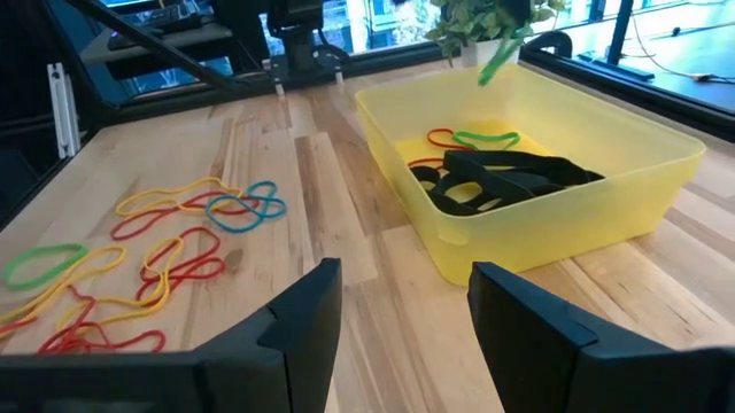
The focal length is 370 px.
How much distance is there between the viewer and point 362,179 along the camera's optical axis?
1.248 feet

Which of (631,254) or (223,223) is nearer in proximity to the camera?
(631,254)

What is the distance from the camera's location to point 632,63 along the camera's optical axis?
282.2cm

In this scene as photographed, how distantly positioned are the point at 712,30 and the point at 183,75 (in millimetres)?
4355

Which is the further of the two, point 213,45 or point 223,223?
point 213,45

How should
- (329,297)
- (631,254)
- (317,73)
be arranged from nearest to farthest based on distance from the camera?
1. (329,297)
2. (631,254)
3. (317,73)

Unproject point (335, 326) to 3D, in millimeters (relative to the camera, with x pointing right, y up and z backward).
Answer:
(-10, -30, -94)

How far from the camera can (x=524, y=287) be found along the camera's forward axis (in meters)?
0.083

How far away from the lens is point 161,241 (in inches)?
13.16

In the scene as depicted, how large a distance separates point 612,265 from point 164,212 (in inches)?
15.39

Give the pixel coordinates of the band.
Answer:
(495, 63)

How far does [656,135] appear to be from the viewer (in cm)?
26.8

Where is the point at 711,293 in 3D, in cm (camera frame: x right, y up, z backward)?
(20.0, -5.1, -21.8)

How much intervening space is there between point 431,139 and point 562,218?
0.227 meters

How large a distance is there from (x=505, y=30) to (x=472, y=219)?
382 mm

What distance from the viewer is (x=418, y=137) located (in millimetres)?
441

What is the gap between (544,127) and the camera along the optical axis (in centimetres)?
38.3

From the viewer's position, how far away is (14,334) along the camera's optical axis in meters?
0.263
